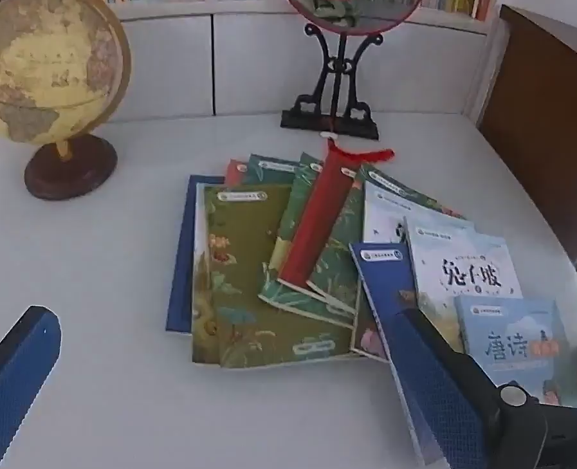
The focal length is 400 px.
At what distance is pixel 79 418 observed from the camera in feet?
0.926

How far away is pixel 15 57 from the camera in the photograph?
284mm

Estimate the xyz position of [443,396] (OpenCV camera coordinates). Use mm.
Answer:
(39, 40, 87)

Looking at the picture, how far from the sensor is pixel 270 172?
0.501 m

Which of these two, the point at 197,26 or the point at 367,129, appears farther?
the point at 367,129

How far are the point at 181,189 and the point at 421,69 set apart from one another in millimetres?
452

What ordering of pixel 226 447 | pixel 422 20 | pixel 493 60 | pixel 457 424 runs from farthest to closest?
pixel 493 60 → pixel 422 20 → pixel 226 447 → pixel 457 424

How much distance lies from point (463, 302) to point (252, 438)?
0.813 ft

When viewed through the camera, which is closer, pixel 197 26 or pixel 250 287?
pixel 250 287

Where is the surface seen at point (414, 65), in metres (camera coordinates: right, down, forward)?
(0.224, -0.278, 0.606)

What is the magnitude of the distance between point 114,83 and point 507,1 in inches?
25.75

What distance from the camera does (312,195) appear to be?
17.72 inches

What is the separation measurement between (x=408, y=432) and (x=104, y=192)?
1.460 feet

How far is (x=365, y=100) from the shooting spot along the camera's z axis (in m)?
0.642

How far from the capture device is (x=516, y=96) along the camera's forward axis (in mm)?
587

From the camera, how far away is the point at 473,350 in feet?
1.155

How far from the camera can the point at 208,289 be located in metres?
0.368

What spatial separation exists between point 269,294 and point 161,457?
6.82 inches

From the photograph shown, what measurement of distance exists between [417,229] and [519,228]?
0.200m

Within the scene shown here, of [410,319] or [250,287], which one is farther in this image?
[250,287]

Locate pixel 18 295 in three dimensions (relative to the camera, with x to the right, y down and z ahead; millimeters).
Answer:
(-284, 73, 349)

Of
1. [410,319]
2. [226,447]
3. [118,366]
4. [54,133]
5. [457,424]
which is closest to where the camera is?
[457,424]

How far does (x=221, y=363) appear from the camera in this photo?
318 mm
